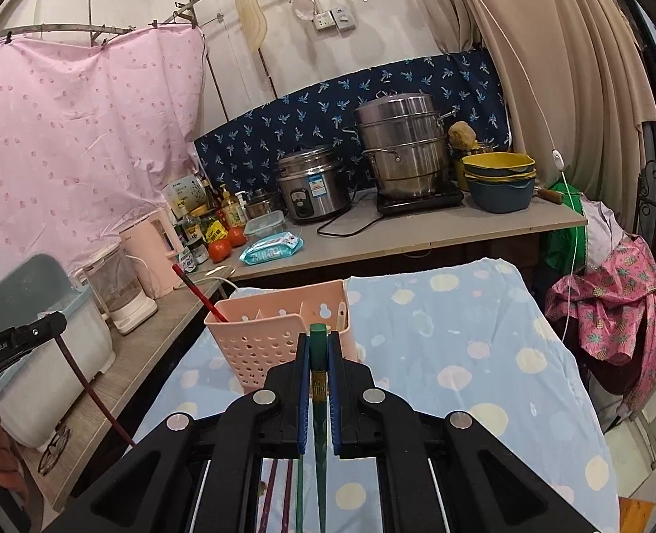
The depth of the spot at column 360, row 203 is 108.0 cm.
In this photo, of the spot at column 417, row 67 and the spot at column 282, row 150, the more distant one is the spot at column 282, row 150.
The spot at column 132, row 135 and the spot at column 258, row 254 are 79.6 cm apart.
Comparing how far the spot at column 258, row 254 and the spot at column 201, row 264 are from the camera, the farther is the spot at column 201, row 264.
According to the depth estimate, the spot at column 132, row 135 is 86.3 cm from the camera.
